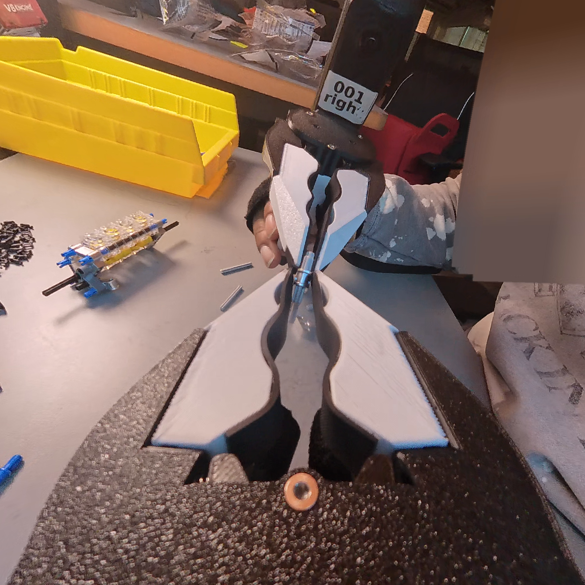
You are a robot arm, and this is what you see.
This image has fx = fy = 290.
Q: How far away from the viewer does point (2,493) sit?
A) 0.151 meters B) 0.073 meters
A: A) 0.151 meters
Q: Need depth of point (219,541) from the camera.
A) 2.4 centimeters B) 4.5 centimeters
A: B) 4.5 centimeters
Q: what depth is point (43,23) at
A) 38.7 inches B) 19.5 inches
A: B) 19.5 inches
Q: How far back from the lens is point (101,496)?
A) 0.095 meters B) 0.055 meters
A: B) 0.055 meters
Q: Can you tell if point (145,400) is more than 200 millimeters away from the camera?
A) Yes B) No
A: B) No
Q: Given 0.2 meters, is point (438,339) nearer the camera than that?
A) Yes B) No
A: B) No
